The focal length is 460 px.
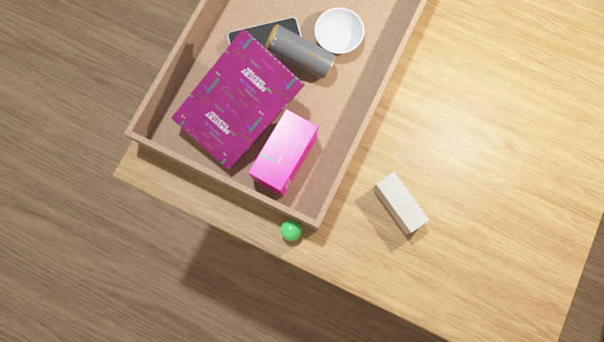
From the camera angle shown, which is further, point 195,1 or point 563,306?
point 195,1

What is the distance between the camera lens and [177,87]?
93.9 centimetres

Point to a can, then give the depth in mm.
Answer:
[300,52], 875 mm

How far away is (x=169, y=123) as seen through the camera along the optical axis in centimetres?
92.4

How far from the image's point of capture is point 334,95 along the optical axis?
3.057 ft

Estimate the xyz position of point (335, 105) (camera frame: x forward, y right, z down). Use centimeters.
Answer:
(92.7, 6.9, -13.2)

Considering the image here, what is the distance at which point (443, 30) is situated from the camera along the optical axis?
960 millimetres

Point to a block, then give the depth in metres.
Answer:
[400,203], 0.840 metres

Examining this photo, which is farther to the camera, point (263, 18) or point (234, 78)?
point (263, 18)

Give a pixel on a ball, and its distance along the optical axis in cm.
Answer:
(290, 230), 84.3 cm

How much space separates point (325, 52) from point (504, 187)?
1.440 feet

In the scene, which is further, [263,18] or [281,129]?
[263,18]

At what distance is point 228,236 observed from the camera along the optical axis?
59.98 inches

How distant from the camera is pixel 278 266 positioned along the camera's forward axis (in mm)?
1502

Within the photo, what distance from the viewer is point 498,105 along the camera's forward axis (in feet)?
3.039

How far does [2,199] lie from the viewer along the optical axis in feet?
5.108

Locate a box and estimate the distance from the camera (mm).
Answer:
(284, 152), 831 mm

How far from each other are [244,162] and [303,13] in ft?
1.127

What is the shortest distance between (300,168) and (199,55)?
321mm

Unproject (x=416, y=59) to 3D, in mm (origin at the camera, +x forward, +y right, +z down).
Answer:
(948, 237, -231)

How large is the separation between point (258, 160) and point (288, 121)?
92mm
